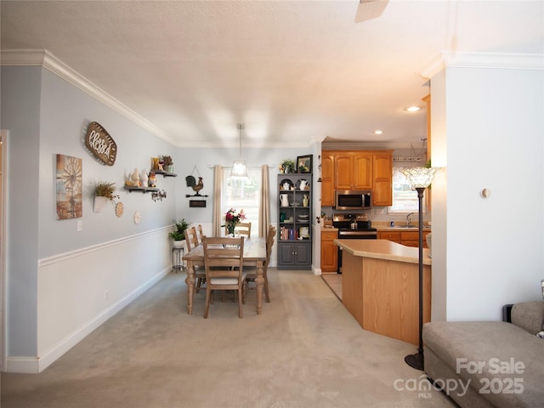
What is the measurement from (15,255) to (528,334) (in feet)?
12.7

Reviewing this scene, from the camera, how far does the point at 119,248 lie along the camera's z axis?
3596 millimetres

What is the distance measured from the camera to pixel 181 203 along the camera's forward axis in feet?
19.6

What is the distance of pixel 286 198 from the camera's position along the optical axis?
230 inches

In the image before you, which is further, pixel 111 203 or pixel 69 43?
pixel 111 203

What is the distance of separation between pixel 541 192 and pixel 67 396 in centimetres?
393

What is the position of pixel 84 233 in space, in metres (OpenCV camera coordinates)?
(-1.89, 0.30, 2.90)

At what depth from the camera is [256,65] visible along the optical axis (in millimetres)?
2490

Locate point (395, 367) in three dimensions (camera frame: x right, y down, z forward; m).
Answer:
(1.02, 1.35, 2.37)

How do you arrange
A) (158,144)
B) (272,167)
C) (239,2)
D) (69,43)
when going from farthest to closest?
(272,167) > (158,144) > (69,43) > (239,2)

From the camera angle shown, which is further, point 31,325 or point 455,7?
point 31,325

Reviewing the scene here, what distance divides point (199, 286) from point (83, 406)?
2333 mm

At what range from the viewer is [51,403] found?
6.40 feet

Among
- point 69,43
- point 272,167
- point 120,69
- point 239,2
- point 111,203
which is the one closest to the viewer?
point 239,2

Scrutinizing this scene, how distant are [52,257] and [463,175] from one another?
351 centimetres

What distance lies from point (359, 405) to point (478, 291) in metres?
1.34

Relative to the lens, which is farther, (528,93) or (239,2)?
(528,93)

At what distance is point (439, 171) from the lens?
2410 millimetres

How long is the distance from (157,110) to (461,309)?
3.97 meters

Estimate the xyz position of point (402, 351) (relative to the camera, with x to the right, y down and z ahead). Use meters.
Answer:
(1.19, 1.35, 2.63)

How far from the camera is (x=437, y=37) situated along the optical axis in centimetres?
208

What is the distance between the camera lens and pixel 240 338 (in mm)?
2873

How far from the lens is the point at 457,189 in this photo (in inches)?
91.8
